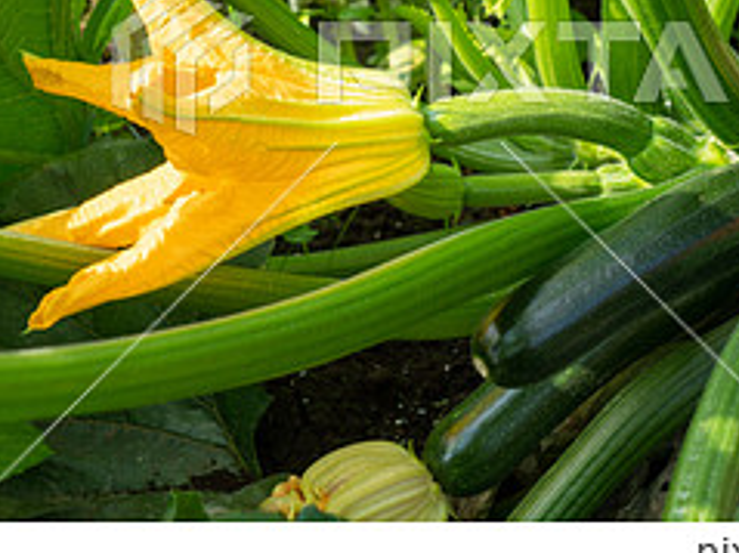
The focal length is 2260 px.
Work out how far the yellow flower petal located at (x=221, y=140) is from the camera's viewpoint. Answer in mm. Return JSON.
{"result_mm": 898}
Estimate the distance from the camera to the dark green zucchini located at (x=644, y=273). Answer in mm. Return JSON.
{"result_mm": 948}
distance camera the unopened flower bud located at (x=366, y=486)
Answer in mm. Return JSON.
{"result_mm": 954}
